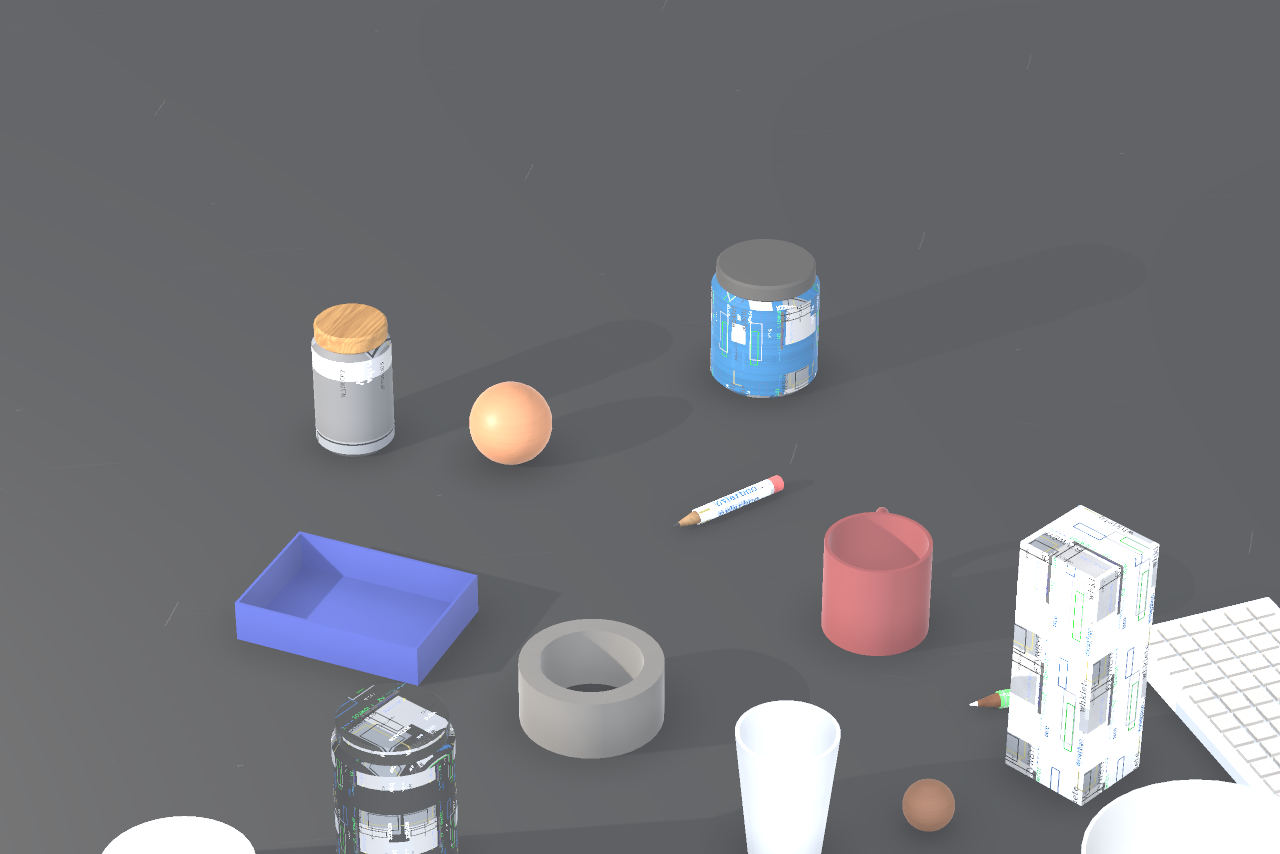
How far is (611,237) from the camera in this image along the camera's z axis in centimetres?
331.5

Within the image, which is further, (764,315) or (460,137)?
(460,137)

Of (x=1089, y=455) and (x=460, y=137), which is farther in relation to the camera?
(x=460, y=137)

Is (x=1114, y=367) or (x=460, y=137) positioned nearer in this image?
(x=1114, y=367)

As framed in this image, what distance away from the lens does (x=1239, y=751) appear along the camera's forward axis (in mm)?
2652

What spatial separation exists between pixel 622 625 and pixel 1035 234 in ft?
2.514

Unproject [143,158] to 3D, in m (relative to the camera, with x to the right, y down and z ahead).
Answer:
(-0.459, -0.248, 3.439)

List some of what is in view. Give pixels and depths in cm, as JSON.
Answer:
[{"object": "box", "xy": [1081, 653], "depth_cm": 256.2}, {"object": "mug", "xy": [876, 583], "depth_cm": 274.3}]

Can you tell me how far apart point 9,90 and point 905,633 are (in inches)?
47.82

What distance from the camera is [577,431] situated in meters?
3.042

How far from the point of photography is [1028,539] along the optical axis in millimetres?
2564

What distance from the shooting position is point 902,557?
9.240 ft

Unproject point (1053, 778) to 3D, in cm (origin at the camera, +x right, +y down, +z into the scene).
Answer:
(29.2, 24.9, 263.4)

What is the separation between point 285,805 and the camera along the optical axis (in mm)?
2624

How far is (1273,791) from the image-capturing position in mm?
2615

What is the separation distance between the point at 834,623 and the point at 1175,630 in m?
0.254

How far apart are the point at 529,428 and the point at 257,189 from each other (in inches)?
21.52

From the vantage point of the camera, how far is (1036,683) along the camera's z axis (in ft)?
8.556
